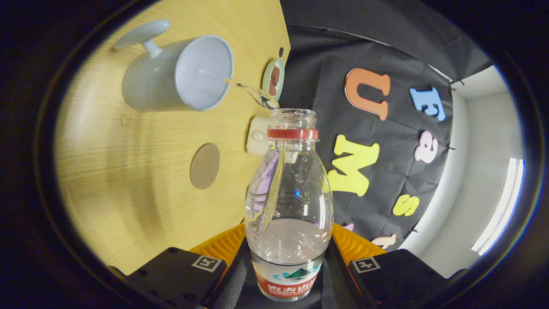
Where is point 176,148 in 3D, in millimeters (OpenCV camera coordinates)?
(-139, -11, 197)

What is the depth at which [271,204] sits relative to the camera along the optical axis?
8.6 cm

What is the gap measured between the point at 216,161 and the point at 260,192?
25.0cm

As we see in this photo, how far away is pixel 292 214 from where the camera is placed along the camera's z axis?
83 millimetres

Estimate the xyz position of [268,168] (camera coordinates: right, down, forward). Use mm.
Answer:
(-4, 9, 93)

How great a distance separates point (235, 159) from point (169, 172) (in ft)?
0.732

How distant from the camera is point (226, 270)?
61mm

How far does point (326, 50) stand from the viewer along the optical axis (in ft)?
2.225

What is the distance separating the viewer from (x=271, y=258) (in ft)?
0.270

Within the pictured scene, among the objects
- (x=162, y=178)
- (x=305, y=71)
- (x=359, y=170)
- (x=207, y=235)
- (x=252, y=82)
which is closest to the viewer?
(x=162, y=178)

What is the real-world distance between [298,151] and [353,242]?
0.081m

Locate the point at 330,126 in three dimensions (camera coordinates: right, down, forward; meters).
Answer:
(0.279, -0.164, 0.766)

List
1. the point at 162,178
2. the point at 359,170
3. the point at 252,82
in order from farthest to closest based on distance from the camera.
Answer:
the point at 359,170, the point at 252,82, the point at 162,178

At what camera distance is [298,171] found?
3.49 inches

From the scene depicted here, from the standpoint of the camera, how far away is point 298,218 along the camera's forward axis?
0.271 ft

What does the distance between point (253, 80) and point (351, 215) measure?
0.982 m

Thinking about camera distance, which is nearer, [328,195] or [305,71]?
[328,195]

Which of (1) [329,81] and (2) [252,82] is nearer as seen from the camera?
(2) [252,82]

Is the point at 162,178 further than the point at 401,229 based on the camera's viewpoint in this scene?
No

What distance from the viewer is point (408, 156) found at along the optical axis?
2.518 ft

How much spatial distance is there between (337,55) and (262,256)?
39.06 inches

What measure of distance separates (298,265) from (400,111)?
1053 millimetres

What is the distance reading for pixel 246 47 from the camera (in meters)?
0.285
